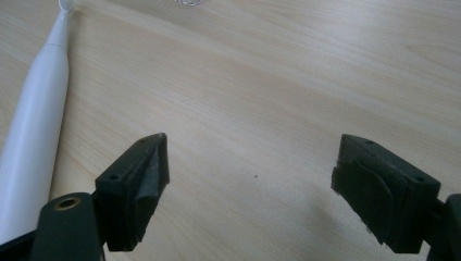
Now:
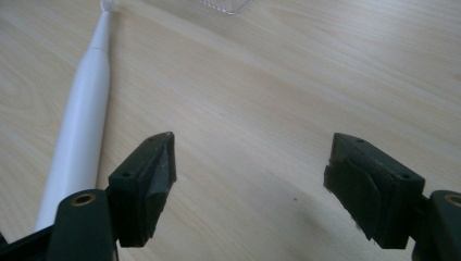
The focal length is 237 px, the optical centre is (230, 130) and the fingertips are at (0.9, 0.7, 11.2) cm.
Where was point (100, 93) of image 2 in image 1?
[55, 87]
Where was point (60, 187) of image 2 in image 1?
[6, 191]
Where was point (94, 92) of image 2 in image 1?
[48, 87]
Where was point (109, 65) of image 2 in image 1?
[67, 62]
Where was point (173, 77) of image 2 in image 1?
[134, 69]
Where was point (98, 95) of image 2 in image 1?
[53, 89]
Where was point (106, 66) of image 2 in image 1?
[63, 63]
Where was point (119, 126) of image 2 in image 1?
[78, 121]
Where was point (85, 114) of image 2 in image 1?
[38, 109]
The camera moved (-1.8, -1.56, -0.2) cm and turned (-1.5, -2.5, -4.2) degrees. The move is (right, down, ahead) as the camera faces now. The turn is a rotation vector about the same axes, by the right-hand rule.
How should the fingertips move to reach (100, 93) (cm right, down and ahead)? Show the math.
In image 1: (55, 87)
Lens distortion: small
Without the rotation = (55, 87) rotated by (1.5, 2.5, 4.2) degrees = (73, 70)
Disparity in x = 73 - 100 = -27 px
Pixels from centre = 73 - 230 = -157 px
Depth = (focal length × move right - pixels from centre × move ahead) / disparity = (237 × (-1.8) - (-157) × (-0.2)) / (-27) = (-426.6 - 31.4) / (-27) = -458 / (-27) = 17.0 cm
Right of the camera = (x - centre x) × depth / focal length = (100 - 230) × 17.0 / 237 = -9.3 cm
Down from the camera = (y - centre y) × depth / focal length = (93 - 130) × 17.0 / 237 = -2.7 cm
Offset = (right, down, depth) - fingertips = (-9.3, -2.7, 17.0) - (0.9, 0.7, 11.2) = (-10.2, -3.4, 5.8) cm
Between the fingers? no
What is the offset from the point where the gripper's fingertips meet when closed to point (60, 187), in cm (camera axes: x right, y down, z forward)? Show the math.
In image 1: (6, 191)
Lens distortion: small
Without the rotation = (6, 191) rotated by (1.5, 2.5, 4.2) degrees = (23, 167)
Disparity in x = 23 - 60 = -37 px
Pixels from centre = 23 - 230 = -207 px
Depth = (focal length × move right - pixels from centre × move ahead) / disparity = (237 × (-1.8) - (-207) × (-0.2)) / (-37) = (-426.6 - 41.4) / (-37) = -468 / (-37) = 12.6 cm
Right of the camera = (x - centre x) × depth / focal length = (60 - 230) × 12.6 / 237 = -9.0 cm
Down from the camera = (y - centre y) × depth / focal length = (187 - 130) × 12.6 / 237 = 3.0 cm
Offset = (right, down, depth) - fingertips = (-9.0, 3.0, 12.6) - (0.9, 0.7, 11.2) = (-9.9, 2.3, 1.4) cm
Between the fingers? no
